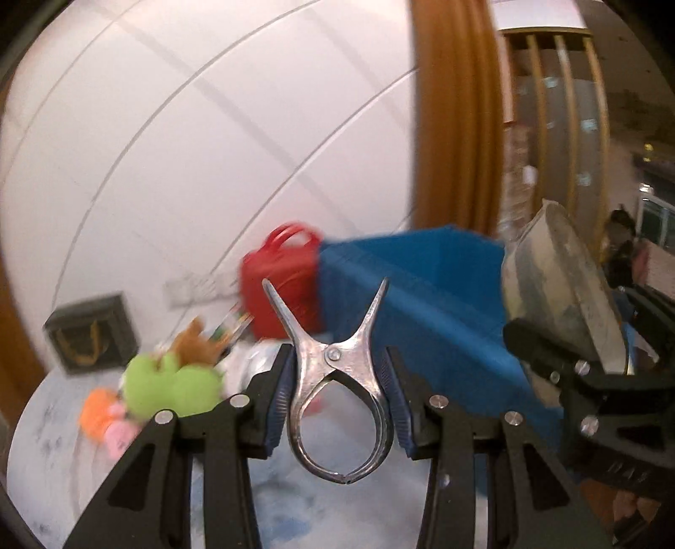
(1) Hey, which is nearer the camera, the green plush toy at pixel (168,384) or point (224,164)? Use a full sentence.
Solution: Comparing the green plush toy at pixel (168,384) and point (224,164), the smaller distance from the camera belongs to the green plush toy at pixel (168,384).
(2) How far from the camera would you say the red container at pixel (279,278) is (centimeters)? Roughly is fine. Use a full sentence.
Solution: The red container at pixel (279,278) sits 59 cm from the camera.
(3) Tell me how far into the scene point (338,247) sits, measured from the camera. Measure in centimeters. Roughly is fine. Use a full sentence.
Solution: Relative to the camera, point (338,247) sits at a depth of 47 cm.
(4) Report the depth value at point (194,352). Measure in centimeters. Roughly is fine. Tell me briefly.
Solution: Point (194,352) is at a depth of 46 cm.
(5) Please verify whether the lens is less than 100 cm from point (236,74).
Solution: Yes
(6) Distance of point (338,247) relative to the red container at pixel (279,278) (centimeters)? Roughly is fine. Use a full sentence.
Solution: A string stretched from the red container at pixel (279,278) to point (338,247) would measure 19 cm.
